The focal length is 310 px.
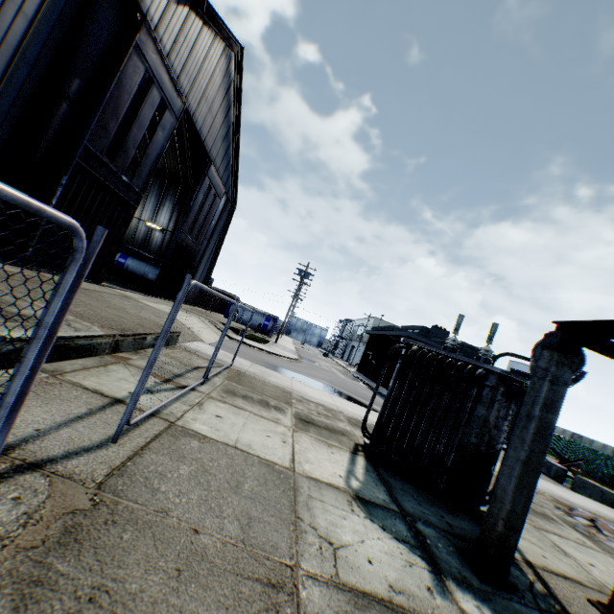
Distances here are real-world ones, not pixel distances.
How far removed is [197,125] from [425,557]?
22.0m

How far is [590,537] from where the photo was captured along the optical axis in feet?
26.2

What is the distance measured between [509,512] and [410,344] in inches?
160

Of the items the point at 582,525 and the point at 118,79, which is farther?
the point at 118,79

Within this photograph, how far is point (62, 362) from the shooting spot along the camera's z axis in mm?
5453

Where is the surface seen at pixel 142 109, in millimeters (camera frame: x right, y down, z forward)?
(-7260, -8700, 13547)

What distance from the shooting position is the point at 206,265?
30.1 metres

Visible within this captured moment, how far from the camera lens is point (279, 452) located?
5.38 metres

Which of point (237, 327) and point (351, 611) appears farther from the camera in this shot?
point (237, 327)

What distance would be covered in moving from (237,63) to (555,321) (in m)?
24.1

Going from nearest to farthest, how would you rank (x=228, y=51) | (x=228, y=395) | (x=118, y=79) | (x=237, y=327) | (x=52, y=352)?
1. (x=52, y=352)
2. (x=228, y=395)
3. (x=118, y=79)
4. (x=228, y=51)
5. (x=237, y=327)

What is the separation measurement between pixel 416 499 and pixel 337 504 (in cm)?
229

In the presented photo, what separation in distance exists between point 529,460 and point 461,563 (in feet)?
5.51

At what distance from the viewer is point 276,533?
3268 millimetres

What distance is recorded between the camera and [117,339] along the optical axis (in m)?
6.97

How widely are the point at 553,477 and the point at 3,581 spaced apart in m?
23.4

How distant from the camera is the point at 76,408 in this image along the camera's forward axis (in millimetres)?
4125

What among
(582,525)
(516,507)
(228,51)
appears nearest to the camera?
(516,507)

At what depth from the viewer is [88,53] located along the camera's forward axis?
10898 millimetres

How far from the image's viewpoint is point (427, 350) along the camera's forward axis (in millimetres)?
7441

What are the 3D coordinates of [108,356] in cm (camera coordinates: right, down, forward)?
(-437, 109, 677)

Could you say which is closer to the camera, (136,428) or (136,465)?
(136,465)

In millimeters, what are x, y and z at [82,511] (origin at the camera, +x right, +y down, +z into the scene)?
(-1881, 1712, 2566)
